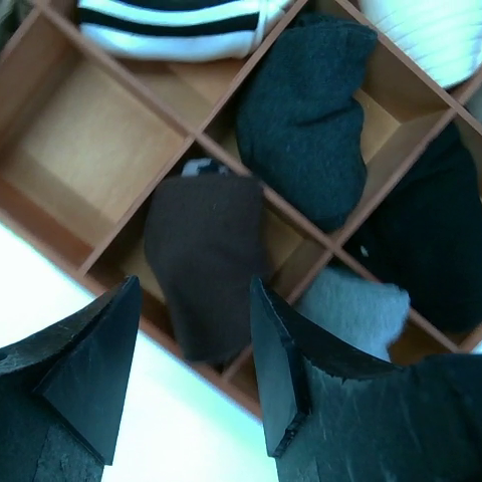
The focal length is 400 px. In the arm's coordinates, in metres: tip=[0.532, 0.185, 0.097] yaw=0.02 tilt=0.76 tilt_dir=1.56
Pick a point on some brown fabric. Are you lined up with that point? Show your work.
Brown fabric: at (203, 235)
Spot straight below the gripper: (195, 274)
Gap right in the picture ~ 0.003 m
Gap up in the picture ~ 0.018 m
Picture right, in the arm's axes = (cos(yaw), sin(yaw)) = (cos(0.02), sin(0.02)) = (1.000, 0.020)
Picture up, in the arm's axes = (-sin(yaw), cos(yaw)) = (-0.020, 1.000)
Move = gap right * picture right + gap up * picture up = 0.003 * (1.000, 0.020) + 0.018 * (-0.020, 1.000) = (0.003, 0.018) m
Target = tip + move = (0.532, 0.185) + (0.003, 0.018) = (0.535, 0.203) m
Length of the move = sqrt(0.003**2 + 0.018**2) = 0.018 m
Lined up (within 0.02 m)? 0.018 < 0.02, so yes
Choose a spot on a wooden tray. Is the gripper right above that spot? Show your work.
Wooden tray: at (64, 143)
Spot straight below the gripper: (195, 274)
Gap right in the picture ~ -0.072 m
Gap up in the picture ~ 0.063 m
Picture right, in the arm's axes = (cos(yaw), sin(yaw)) = (cos(0.02), sin(0.02)) = (1.000, 0.020)
Picture up, in the arm's axes = (-sin(yaw), cos(yaw)) = (-0.020, 1.000)
Move = gap right * picture right + gap up * picture up = -0.072 * (1.000, 0.020) + 0.063 * (-0.020, 1.000) = (-0.073, 0.062) m
Target = tip + move = (0.532, 0.185) + (-0.073, 0.062) = (0.459, 0.247) m
Length of the move = sqrt((-0.073)**2 + 0.062**2) = 0.096 m
Lined up (within 0.02 m)? 0.096 >= 0.02, so no
